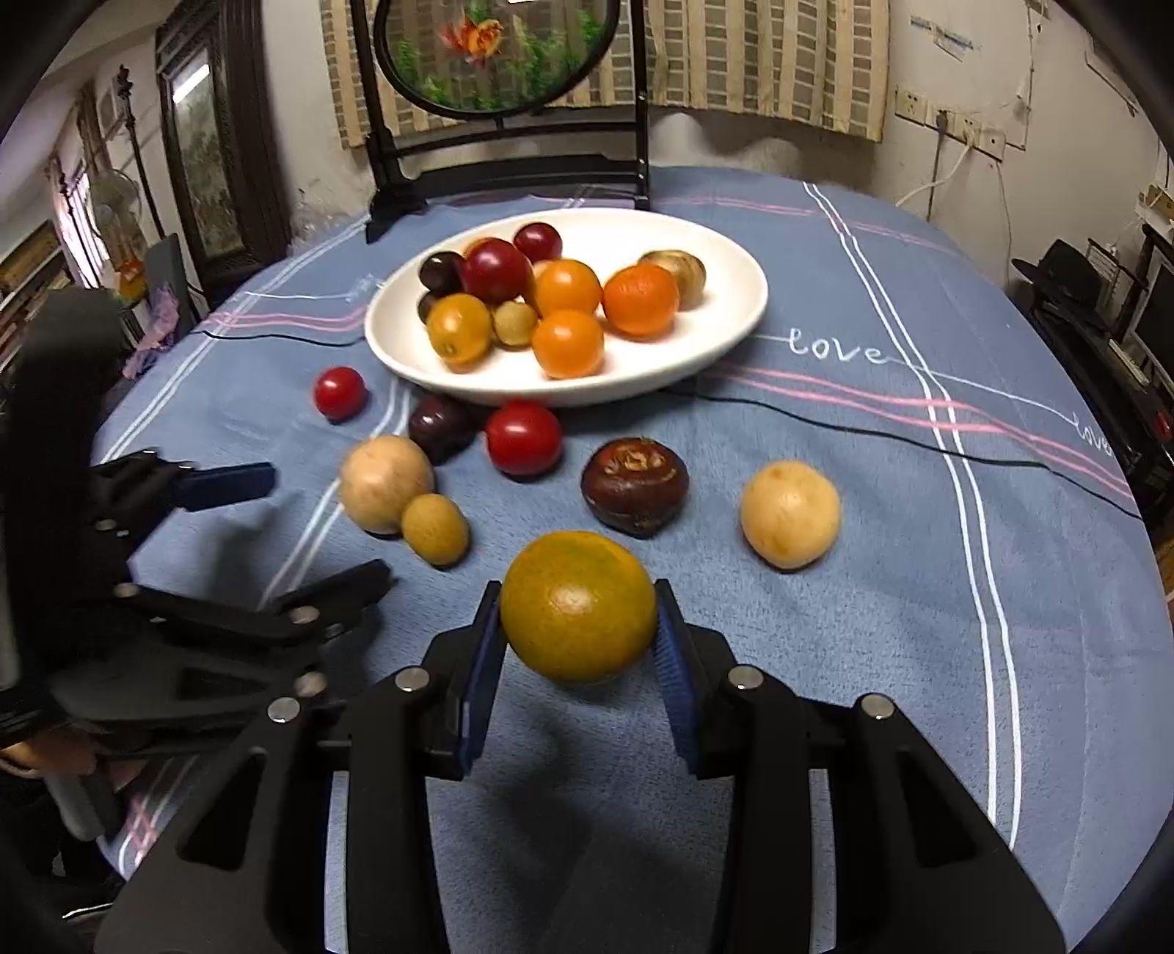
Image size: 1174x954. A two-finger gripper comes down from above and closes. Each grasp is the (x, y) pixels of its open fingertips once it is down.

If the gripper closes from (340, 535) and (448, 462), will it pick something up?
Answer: Yes

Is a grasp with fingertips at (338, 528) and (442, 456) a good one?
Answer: Yes

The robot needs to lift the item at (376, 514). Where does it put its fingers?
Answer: [[321, 522], [495, 488]]

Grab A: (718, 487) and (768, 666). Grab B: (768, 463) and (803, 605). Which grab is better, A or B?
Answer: B

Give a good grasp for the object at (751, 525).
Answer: [[715, 490], [850, 563]]

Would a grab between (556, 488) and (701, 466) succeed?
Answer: Yes

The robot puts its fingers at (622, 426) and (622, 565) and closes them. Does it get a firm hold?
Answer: No

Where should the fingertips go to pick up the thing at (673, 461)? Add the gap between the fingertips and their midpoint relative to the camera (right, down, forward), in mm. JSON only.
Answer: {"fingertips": [[556, 487], [711, 489]], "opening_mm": 63, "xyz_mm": [21, 4, 180]}

